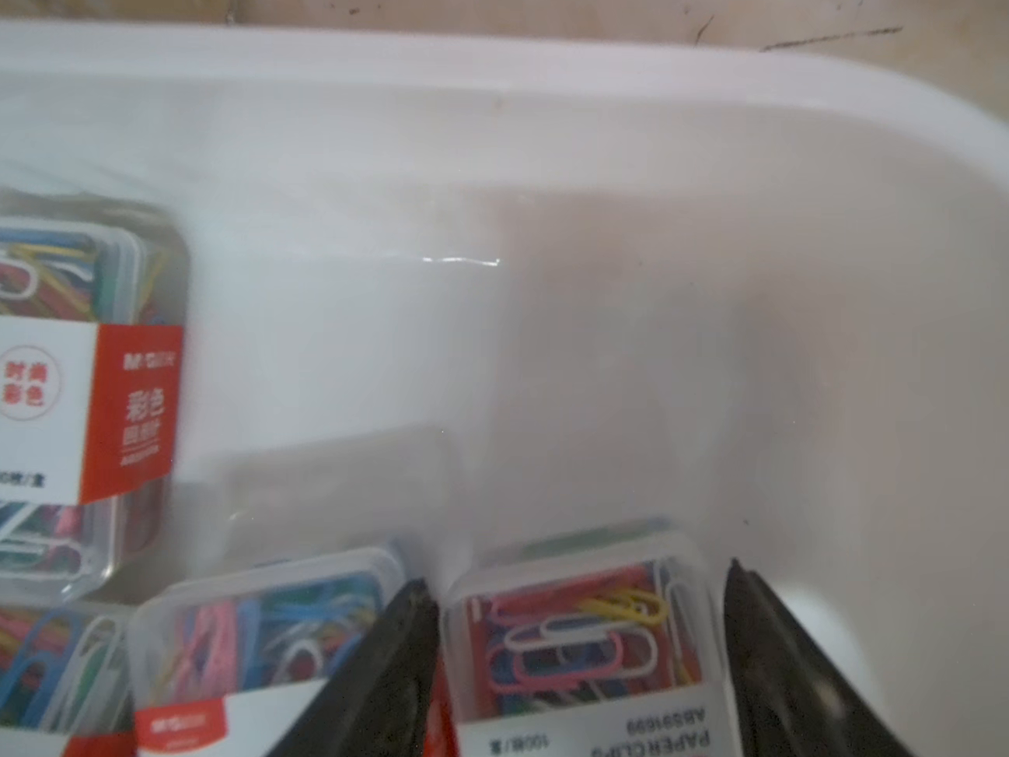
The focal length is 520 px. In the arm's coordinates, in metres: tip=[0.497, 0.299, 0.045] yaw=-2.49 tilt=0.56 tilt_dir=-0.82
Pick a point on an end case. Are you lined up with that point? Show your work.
End case: pixel (578, 646)
Going straight down, the gripper lands at: (587, 597)
Gap right in the image ≈ -0.001 m
Gap up in the image ≈ -0.008 m
Image right, in the arm's axes = (cos(yaw), sin(yaw)) = (cos(-2.49), sin(-2.49)) = (-0.795, -0.606)
Image up, in the arm's axes = (-sin(yaw), cos(yaw)) = (0.606, -0.795)
Move = gap right * image right + gap up * image up = -0.001 * (-0.795, -0.606) + (-0.008) * (0.606, -0.795) = (-0.004, 0.007) m
Target = tip + move = (0.497, 0.299) + (-0.004, 0.007) = (0.493, 0.306) m
Distance to move = sqrt((-0.004)^2 + 0.007^2) = 0.008 m
Lined up (within 0.02 m)? 0.008 < 0.02, so yes
